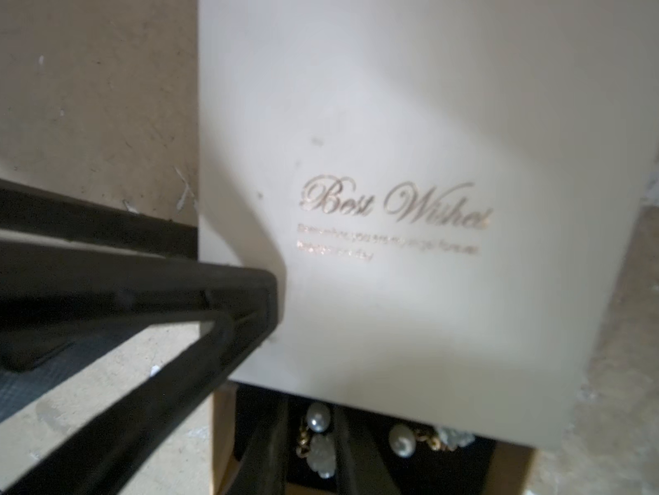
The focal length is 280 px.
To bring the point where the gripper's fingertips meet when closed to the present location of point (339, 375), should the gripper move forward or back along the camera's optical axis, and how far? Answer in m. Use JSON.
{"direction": "back", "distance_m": 0.024}

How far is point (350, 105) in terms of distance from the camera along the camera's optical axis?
6.3cm

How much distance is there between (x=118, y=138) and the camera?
0.344ft

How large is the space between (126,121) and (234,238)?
0.259 ft

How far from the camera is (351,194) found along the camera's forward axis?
0.07 meters

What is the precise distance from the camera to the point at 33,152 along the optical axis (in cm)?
11.0

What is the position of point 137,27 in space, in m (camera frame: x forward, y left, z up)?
(0.097, 0.071, 0.076)

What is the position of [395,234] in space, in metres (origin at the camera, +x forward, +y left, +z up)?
(0.065, -0.015, 0.003)

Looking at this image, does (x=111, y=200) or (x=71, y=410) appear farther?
(x=71, y=410)

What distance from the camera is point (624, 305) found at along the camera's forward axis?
9.6 centimetres

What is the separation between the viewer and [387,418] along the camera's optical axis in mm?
88

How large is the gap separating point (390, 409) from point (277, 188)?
5.8 cm

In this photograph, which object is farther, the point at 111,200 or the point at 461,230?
the point at 111,200

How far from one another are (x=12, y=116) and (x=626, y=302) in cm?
24.1

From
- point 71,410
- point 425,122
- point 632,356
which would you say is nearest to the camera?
point 425,122

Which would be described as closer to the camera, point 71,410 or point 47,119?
point 47,119

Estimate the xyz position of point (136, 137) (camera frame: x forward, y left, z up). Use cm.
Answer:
(10.4, 7.7, 4.0)

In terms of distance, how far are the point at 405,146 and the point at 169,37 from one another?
0.316 ft

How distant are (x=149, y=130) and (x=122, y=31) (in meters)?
0.03

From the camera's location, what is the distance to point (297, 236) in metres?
0.07

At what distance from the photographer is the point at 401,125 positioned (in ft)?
0.21

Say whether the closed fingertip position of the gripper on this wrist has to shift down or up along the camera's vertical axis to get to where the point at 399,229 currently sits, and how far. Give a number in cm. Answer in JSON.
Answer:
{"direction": "up", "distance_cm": 5.4}

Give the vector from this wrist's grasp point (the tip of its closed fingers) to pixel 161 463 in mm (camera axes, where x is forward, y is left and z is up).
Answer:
(35, 76, -49)

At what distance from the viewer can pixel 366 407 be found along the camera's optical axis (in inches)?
2.77

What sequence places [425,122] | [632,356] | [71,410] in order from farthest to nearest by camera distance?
[71,410] → [632,356] → [425,122]

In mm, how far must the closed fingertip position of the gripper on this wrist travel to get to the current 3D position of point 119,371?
98

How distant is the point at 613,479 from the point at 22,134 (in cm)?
26.3
